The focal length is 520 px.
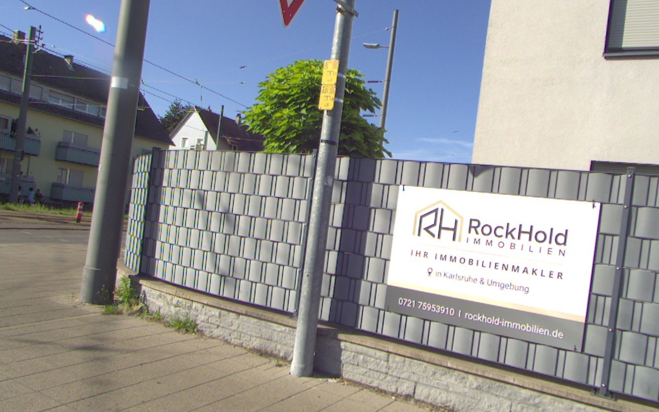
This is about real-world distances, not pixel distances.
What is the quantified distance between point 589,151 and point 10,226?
16278 millimetres

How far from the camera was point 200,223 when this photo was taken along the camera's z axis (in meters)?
5.42

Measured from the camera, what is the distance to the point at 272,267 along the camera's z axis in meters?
4.88

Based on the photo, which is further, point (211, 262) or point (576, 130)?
point (576, 130)

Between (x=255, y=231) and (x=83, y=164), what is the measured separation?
3969cm

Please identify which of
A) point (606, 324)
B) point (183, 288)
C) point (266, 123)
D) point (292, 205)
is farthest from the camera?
point (266, 123)

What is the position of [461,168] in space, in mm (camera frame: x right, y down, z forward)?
(1032, -275, 4040)

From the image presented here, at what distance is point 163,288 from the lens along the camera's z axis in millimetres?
5640

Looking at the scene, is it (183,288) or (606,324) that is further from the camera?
(183,288)

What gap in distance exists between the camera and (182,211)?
564cm

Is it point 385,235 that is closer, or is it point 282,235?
point 385,235

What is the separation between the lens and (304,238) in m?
4.72

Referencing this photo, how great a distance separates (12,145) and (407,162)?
38.0 meters

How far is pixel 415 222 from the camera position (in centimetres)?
419

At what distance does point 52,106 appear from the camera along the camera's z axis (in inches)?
1540

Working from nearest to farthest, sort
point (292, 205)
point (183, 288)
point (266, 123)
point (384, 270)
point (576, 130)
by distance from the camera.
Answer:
point (384, 270)
point (292, 205)
point (183, 288)
point (266, 123)
point (576, 130)

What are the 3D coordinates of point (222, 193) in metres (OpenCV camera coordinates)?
(-1.06, -0.11, 5.21)

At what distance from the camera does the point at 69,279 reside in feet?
23.9

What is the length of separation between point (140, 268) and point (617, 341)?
16.3ft

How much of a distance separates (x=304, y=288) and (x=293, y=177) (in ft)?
3.45

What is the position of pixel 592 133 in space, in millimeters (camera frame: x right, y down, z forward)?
(3966, -1056, 7798)

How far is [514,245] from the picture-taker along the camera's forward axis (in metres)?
3.76

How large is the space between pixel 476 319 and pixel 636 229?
1.23 m
